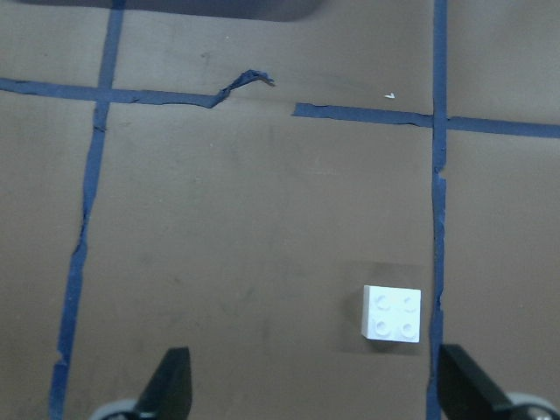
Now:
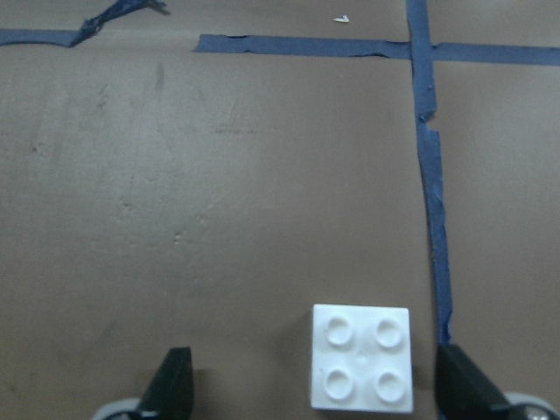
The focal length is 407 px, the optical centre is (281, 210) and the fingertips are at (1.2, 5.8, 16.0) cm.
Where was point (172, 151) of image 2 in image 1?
[281, 184]
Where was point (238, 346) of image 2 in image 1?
[321, 304]
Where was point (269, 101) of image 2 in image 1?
[341, 153]
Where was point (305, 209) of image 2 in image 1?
[362, 226]
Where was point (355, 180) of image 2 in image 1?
[392, 208]
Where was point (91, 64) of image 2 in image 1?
[225, 121]
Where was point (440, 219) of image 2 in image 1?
[441, 235]
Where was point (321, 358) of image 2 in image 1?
[373, 314]
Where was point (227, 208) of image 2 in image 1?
[317, 223]
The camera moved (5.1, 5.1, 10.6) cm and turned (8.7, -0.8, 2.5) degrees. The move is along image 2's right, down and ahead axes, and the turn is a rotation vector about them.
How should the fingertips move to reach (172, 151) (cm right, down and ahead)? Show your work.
In image 1: (281, 184)
Lens distortion: small
Without the rotation = (281, 184) rotated by (-8.7, 0.8, -2.5) degrees = (287, 246)
Parallax in x = 287 - 172 = 115 px
Pixels from centre = 287 - 281 = 6 px
Depth = (focal length × move right - pixels from centre × move ahead) / parallax = (407 × 5.1 - 6 × 10.6) / 115 = (2075.7 - 63.6) / 115 = 2012.1 / 115 = 17.5 cm
Right of the camera = (x - centre x) × depth / focal length = (172 - 281) × 17.5 / 407 = -4.7 cm
Down from the camera = (y - centre y) × depth / focal length = (151 - 210) × 17.5 / 407 = -2.5 cm
From the fingertips = (right, down, depth) - fingertips = (-4.7, -2.5, 17.5) - (1.2, 5.8, 16.0) = (-5.9, -8.3, 1.5) cm
If I closed now, would that point be between the fingertips? no
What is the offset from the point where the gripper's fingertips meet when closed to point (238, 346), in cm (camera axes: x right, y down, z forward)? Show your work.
In image 1: (321, 304)
Lens distortion: small
Without the rotation = (321, 304) rotated by (-8.7, 0.8, -2.5) degrees = (334, 370)
Parallax in x = 334 - 238 = 96 px
Pixels from centre = 334 - 281 = 53 px
Depth = (focal length × move right - pixels from centre × move ahead) / parallax = (407 × 5.1 - 53 × 10.6) / 96 = (2075.7 - 561.8) / 96 = 1513.9 / 96 = 15.8 cm
Right of the camera = (x - centre x) × depth / focal length = (238 - 281) × 15.8 / 407 = -1.7 cm
Down from the camera = (y - centre y) × depth / focal length = (346 - 210) × 15.8 / 407 = 5.3 cm
From the fingertips = (right, down, depth) - fingertips = (-1.7, 5.3, 15.8) - (1.2, 5.8, 16.0) = (-2.9, -0.5, -0.2) cm
If I closed now, would that point be between the fingertips? maybe
